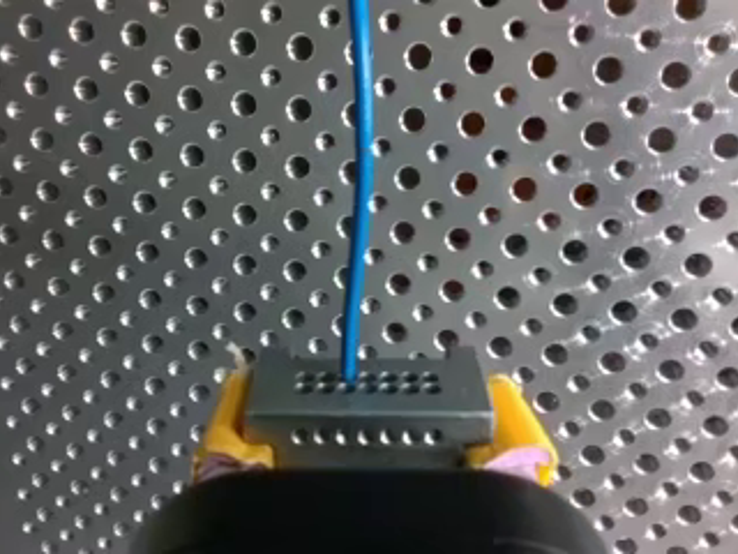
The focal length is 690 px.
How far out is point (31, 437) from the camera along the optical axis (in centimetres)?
31.7

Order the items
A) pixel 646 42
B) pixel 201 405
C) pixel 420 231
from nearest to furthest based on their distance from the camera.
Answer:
1. pixel 646 42
2. pixel 420 231
3. pixel 201 405

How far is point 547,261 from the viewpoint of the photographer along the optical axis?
0.248m

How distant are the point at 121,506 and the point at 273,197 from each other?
6.71 inches

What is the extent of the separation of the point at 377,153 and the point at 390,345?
0.242 feet

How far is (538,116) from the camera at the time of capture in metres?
0.232

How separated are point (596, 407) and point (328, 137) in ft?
0.470

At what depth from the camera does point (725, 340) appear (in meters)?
0.247

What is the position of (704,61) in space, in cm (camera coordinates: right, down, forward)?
(10.3, -6.6, 21.9)

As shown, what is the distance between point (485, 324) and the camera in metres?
0.261

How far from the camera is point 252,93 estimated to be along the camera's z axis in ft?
0.806

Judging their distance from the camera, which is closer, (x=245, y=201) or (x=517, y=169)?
(x=517, y=169)

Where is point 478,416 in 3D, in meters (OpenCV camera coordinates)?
(0.018, 0.023, 0.112)

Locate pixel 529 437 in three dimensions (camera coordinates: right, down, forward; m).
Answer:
(0.026, 0.026, 0.114)

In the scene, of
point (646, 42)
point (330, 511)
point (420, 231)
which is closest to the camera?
point (330, 511)

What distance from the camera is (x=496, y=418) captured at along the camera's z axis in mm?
120

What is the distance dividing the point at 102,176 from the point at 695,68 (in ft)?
0.688

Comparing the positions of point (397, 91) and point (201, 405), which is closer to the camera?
point (397, 91)

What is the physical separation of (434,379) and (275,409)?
29 mm

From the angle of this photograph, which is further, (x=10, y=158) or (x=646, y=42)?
(x=10, y=158)

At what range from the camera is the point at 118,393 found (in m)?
0.299

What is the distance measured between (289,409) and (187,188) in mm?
167

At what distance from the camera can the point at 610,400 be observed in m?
0.261
